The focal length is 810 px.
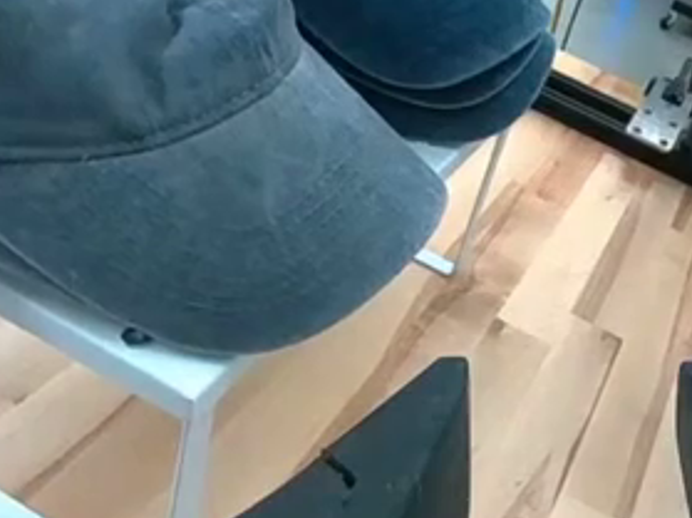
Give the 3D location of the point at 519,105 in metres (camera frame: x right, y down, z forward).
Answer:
(0.089, -0.079, 0.402)

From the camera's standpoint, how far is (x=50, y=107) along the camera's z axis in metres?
0.250

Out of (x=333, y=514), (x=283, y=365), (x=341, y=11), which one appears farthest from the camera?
(x=283, y=365)

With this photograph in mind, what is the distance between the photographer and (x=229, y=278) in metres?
0.262

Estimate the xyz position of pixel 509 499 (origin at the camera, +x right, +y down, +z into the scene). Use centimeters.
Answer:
(8.6, 12.6, 41.3)

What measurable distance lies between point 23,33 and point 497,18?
216mm

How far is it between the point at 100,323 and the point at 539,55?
24.4 centimetres

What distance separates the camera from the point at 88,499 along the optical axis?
15.48 inches

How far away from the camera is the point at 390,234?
276 mm

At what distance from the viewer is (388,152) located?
0.918ft

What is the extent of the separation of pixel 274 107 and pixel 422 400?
18.6 cm

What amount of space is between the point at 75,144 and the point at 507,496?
276 millimetres

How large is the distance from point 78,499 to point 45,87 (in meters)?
0.216

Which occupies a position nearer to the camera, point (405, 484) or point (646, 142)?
point (405, 484)

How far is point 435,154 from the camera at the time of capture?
40.3 cm

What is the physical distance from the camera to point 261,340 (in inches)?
10.60

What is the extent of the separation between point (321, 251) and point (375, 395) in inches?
8.04

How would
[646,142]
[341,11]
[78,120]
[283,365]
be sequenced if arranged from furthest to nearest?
[646,142] → [283,365] → [341,11] → [78,120]

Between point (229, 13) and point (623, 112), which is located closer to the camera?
point (229, 13)

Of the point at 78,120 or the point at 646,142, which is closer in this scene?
the point at 78,120

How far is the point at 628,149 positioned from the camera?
26.55 inches

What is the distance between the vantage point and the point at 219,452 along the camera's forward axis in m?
0.418

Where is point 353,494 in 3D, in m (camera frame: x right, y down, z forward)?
(0.001, 0.020, 0.069)
